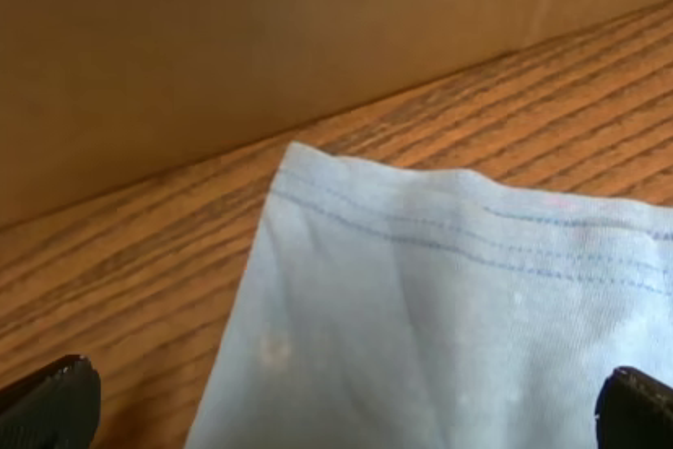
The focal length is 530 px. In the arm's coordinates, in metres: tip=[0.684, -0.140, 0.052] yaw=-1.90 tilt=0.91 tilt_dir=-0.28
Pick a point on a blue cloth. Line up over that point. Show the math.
Blue cloth: pixel (454, 295)
Going straight down, the gripper lands at: (361, 407)
Gap right in the picture ~ 0.026 m
Gap up in the picture ~ 0.029 m
Picture right, in the arm's axes = (cos(yaw), sin(yaw)) = (cos(-1.90), sin(-1.90)) = (-0.323, -0.946)
Picture up, in the arm's axes = (-sin(yaw), cos(yaw)) = (0.946, -0.323)
Move = gap right * picture right + gap up * picture up = 0.026 * (-0.323, -0.946) + 0.029 * (0.946, -0.323) = (0.019, -0.034) m
Goal = tip + move = (0.684, -0.140) + (0.019, -0.034) = (0.703, -0.174) m
Length of the move = sqrt(0.019**2 + (-0.034)**2) = 0.039 m
Lined up before the move (within 0.02 m)? 0.039 >= 0.02, so no
